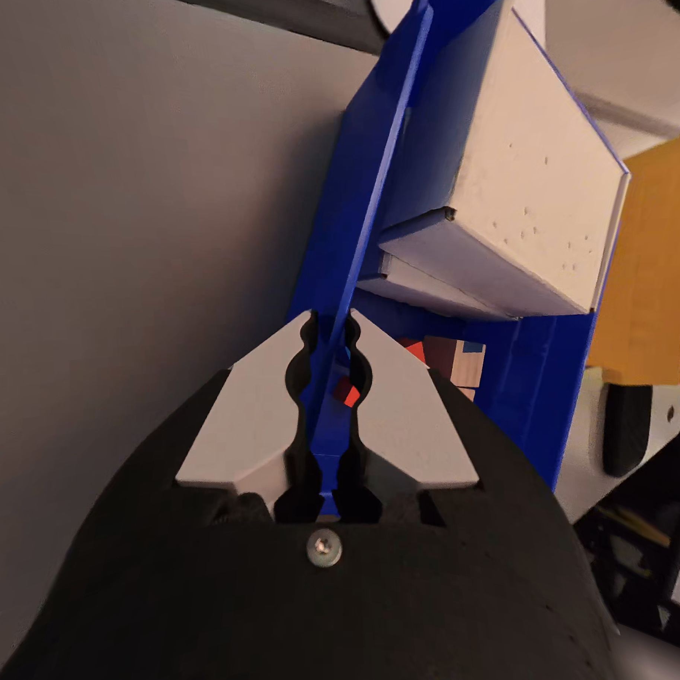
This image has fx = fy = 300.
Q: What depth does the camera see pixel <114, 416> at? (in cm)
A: Around 17.2 cm
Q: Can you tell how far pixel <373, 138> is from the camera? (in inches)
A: Around 5.8 in
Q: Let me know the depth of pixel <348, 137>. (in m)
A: Around 0.189 m
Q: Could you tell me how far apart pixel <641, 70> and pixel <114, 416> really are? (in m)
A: Around 0.756 m
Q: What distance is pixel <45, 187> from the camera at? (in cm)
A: Around 14.8 cm
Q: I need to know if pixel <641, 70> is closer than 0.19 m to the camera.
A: Nope
